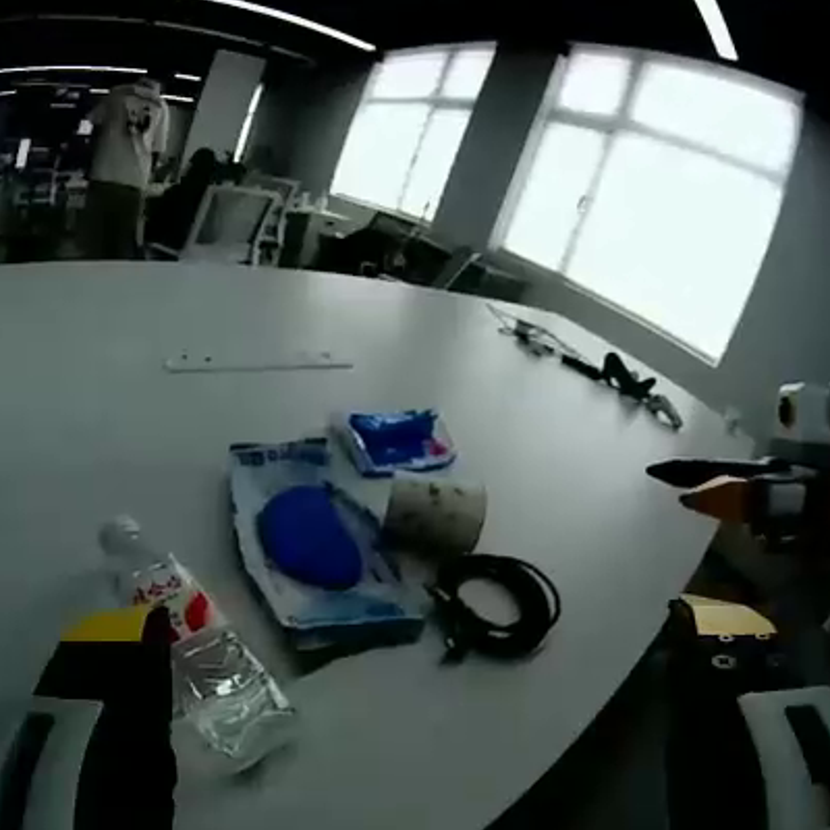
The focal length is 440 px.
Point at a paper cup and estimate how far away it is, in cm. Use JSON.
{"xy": [434, 513], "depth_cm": 36.1}
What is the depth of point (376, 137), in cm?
362.1
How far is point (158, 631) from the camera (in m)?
0.08
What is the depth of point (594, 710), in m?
0.27
